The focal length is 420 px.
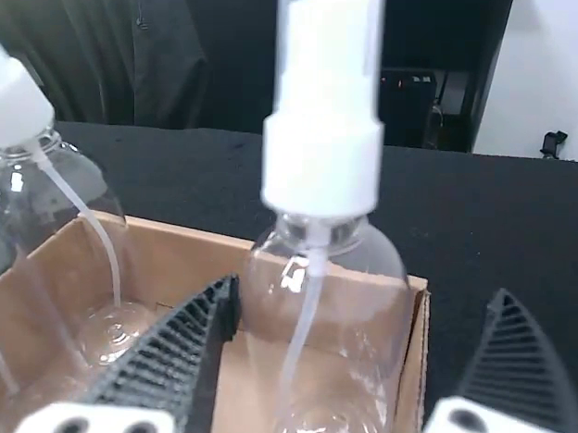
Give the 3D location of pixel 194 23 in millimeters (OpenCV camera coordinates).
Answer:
(-117, -238, 514)

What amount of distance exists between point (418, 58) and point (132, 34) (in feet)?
3.510

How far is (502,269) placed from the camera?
8.52 inches

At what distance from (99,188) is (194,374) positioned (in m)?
0.087

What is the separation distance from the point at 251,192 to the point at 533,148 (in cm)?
140.9

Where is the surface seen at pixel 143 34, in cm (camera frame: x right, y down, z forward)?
(-18.3, -22.8, 52.3)

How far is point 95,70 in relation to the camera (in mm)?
563

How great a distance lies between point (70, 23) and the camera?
0.541 m

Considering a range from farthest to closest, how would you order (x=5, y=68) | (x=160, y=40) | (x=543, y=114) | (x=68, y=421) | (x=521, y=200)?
(x=543, y=114) > (x=160, y=40) > (x=521, y=200) > (x=5, y=68) > (x=68, y=421)

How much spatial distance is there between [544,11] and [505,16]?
98mm

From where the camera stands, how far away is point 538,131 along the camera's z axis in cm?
135.4

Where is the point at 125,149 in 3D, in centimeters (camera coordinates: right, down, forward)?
(-12.5, -5.1, 32.0)

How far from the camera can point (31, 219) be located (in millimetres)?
133

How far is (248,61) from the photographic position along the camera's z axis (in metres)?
0.597

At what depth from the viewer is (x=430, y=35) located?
1.300m

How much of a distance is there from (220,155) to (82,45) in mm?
373

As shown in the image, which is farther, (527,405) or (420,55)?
(420,55)

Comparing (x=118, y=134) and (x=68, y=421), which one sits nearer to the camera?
(x=68, y=421)

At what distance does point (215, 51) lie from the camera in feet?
1.797

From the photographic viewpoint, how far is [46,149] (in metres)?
0.131

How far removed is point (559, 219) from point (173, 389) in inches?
9.47

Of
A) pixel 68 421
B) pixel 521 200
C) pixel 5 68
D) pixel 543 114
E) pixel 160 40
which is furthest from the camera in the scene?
pixel 543 114

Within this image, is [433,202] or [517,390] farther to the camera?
[433,202]
